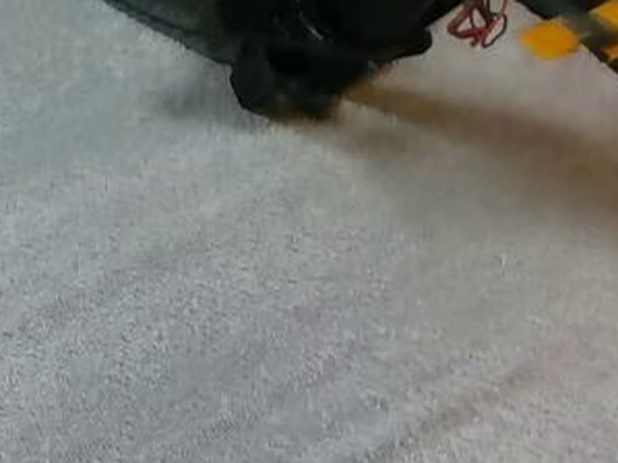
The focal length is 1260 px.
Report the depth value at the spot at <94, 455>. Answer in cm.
44.4 cm, roughly.

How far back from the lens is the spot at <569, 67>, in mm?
Roughly 683 mm from the viewpoint.

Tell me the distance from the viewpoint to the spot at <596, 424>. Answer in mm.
The depth is 516 mm.

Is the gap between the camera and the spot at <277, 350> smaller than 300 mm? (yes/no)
No.

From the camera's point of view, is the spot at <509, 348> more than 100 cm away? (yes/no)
No.

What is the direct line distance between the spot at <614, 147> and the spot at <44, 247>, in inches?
It's about 11.8 in.

